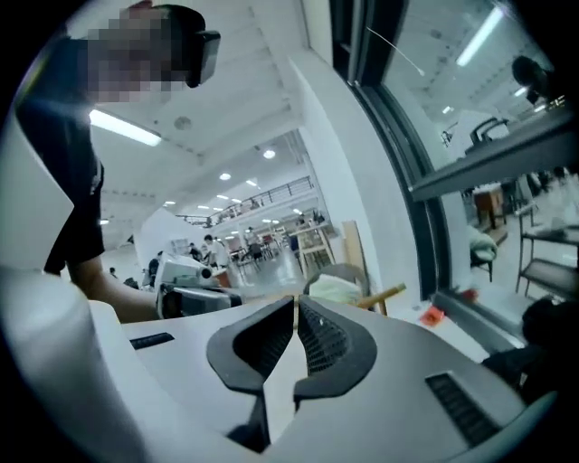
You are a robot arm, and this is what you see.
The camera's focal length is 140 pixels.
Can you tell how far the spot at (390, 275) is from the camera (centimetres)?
65.7 centimetres or so.
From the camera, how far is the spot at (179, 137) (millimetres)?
Maybe 1461 millimetres.
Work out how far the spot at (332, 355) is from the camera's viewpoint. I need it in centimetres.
It's about 6.3 centimetres away.
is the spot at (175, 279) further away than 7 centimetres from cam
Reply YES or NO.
YES
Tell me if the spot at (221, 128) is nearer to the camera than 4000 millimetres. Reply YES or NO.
YES
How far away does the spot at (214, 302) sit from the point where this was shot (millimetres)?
133 millimetres, roughly.
